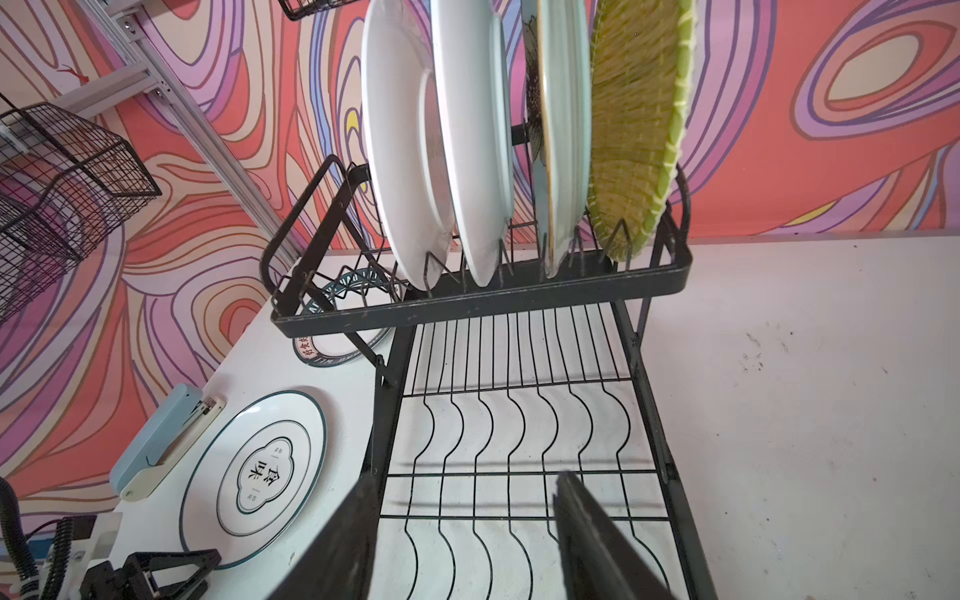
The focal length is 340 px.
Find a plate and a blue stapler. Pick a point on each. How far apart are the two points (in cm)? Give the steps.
Plate: at (255, 473), depth ≈ 45.2 cm
Blue stapler: at (185, 415), depth ≈ 50.3 cm
Gap across the image ≈ 14.7 cm
Depth gap = 50.3 − 45.2 = 5.1 cm
Total distance = √(gap across the image² + depth gap²) = √(14.7² + 5.1²) = 15.6 cm
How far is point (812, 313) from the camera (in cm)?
38.2
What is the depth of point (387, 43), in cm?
17.4
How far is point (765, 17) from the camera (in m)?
0.343
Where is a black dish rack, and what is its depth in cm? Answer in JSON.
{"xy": [591, 286], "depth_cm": 18.4}
